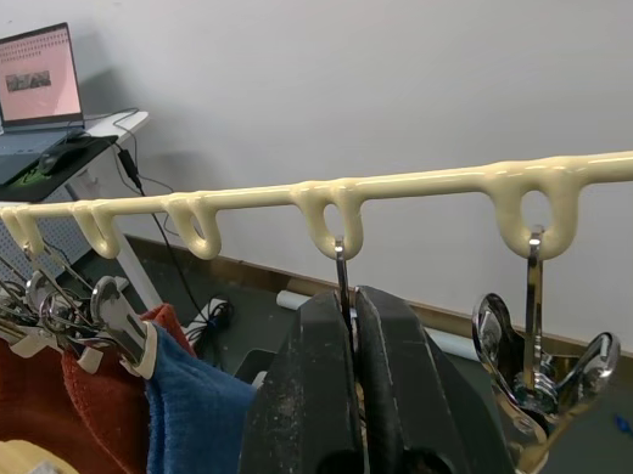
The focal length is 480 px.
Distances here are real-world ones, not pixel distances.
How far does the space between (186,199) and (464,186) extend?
63mm

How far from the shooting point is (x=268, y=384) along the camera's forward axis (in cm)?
7.0

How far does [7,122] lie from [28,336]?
1396 mm

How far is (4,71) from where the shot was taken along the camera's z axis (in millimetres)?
1280

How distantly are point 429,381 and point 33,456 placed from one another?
437 millimetres

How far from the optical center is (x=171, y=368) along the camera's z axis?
0.19 meters

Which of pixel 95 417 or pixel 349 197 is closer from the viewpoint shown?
pixel 349 197

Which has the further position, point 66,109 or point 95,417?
point 66,109

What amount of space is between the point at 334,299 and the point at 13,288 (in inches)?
5.94

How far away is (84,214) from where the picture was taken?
133 mm

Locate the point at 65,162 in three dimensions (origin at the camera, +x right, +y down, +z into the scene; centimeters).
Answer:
(-53.9, -16.1, 100.3)

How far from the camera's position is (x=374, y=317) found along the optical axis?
85mm

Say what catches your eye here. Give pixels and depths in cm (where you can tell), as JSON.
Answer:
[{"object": "laptop", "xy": [33, 79], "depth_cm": 123.6}, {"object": "empty metal clip", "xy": [543, 376]}, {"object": "pale yellow clip hanger", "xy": [403, 186]}]

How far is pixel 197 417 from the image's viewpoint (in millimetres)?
188

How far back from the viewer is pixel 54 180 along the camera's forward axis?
3.129ft

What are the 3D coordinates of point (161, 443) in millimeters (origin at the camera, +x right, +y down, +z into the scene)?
(-60, 80, 180)

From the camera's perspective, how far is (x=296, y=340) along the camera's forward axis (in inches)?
3.07

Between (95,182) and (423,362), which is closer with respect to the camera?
(423,362)
